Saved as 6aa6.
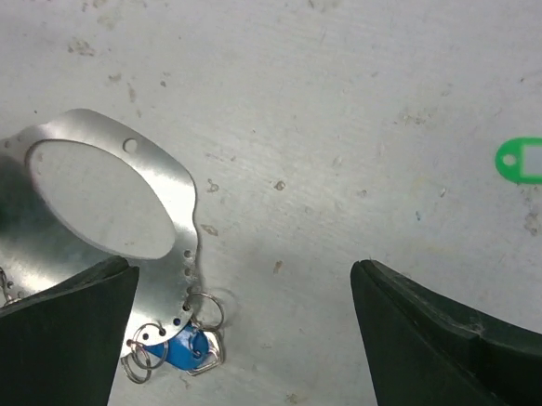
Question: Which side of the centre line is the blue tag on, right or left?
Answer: left

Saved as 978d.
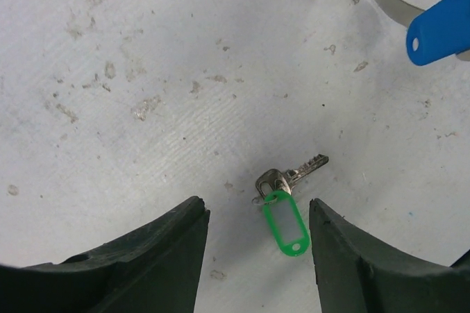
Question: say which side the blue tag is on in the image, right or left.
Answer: right

